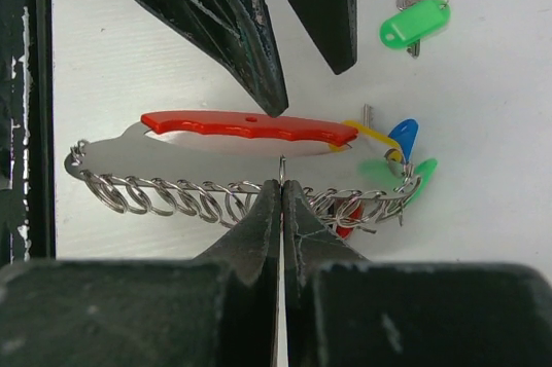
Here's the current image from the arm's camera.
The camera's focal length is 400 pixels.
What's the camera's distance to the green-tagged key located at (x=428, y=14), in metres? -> Approximately 0.255 m.
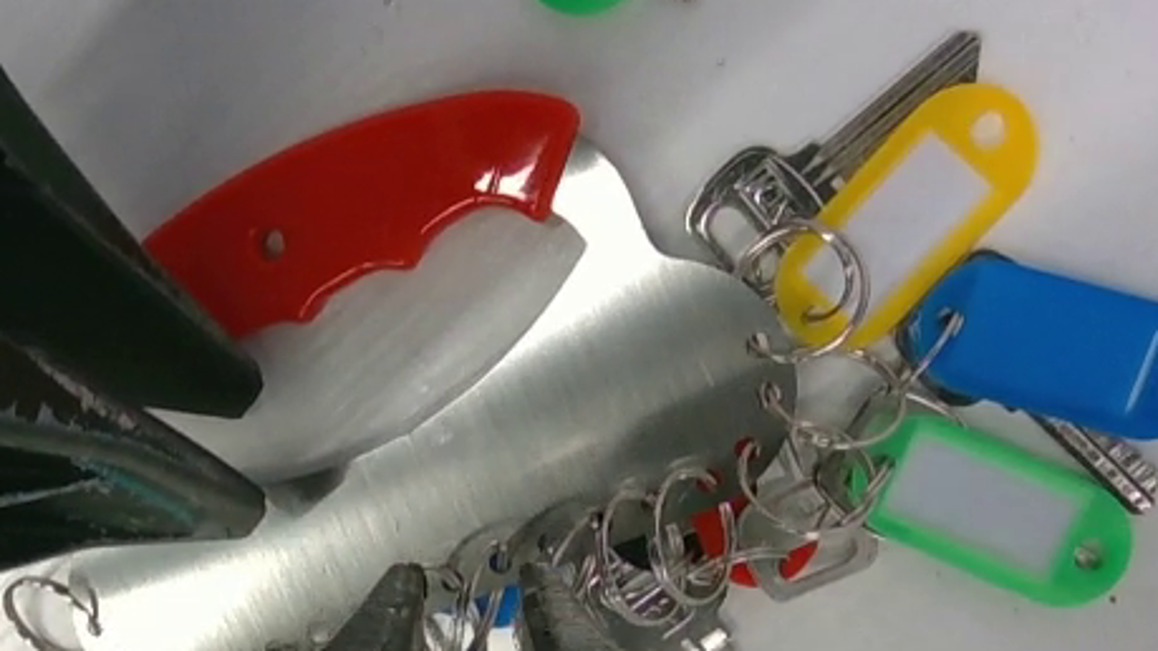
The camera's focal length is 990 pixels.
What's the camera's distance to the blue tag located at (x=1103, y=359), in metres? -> Approximately 0.156 m.
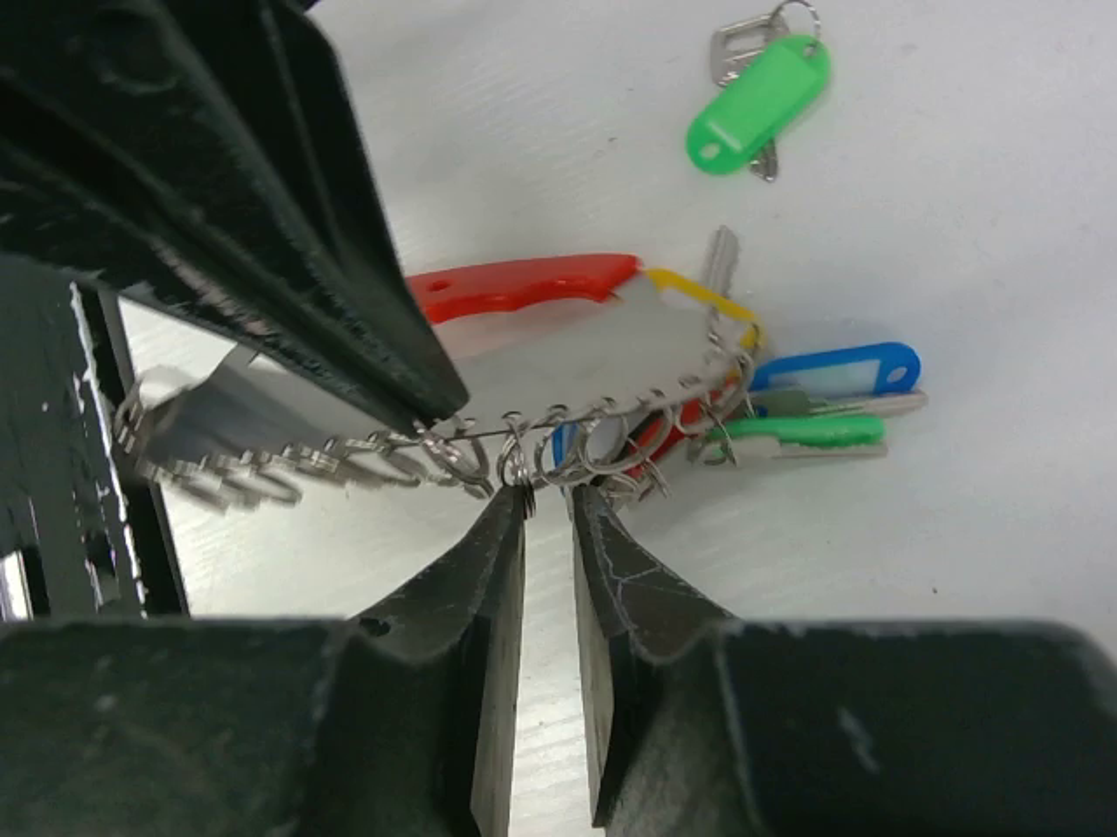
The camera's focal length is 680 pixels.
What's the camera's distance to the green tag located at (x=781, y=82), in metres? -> Approximately 0.199 m.
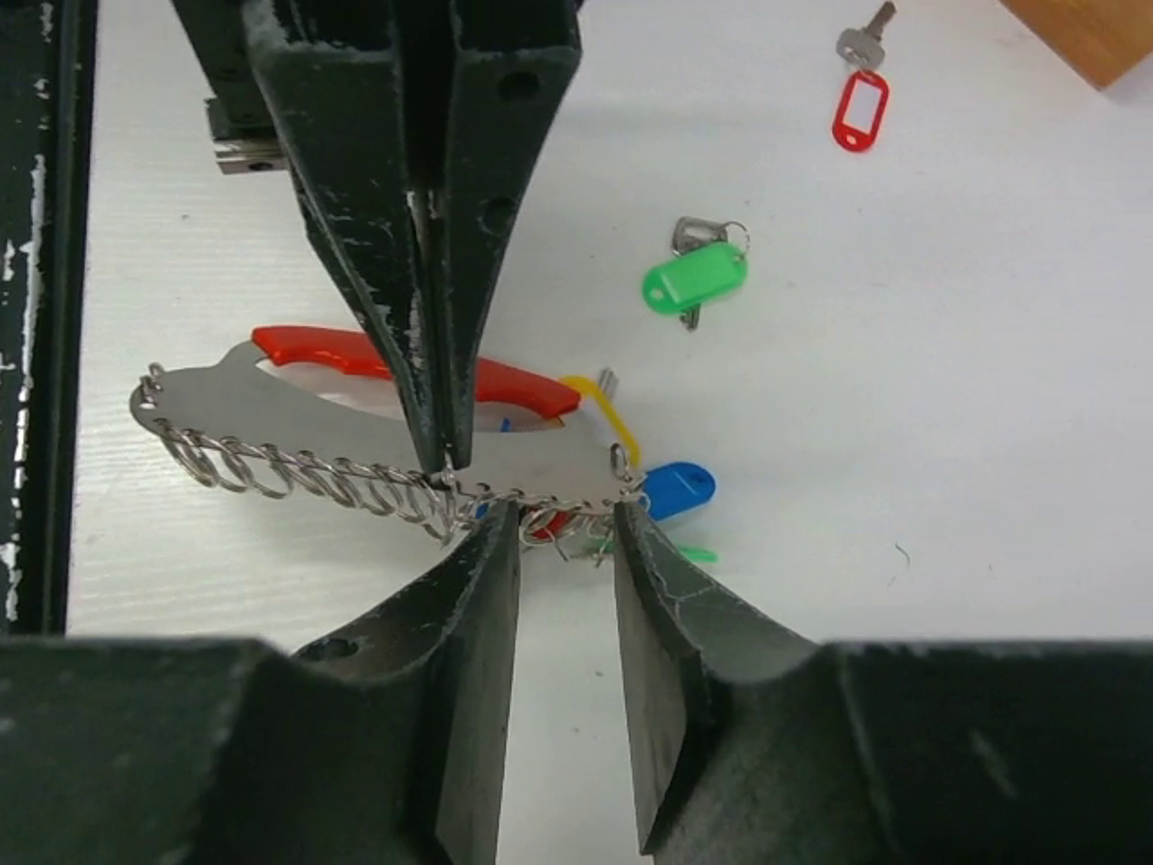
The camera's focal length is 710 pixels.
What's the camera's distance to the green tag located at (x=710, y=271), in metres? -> Approximately 0.297 m.
